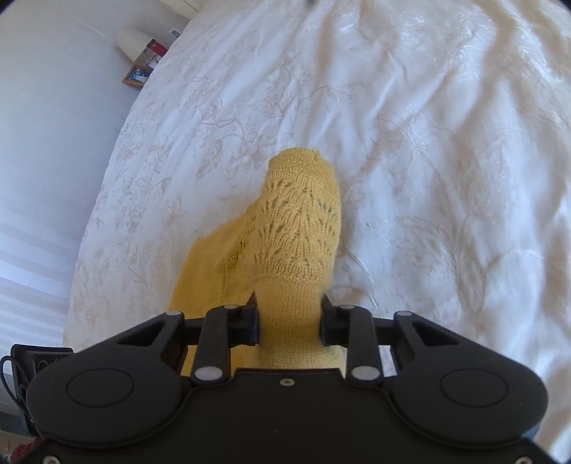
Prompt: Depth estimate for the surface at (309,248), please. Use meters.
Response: 0.130 meters

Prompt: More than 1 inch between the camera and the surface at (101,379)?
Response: yes

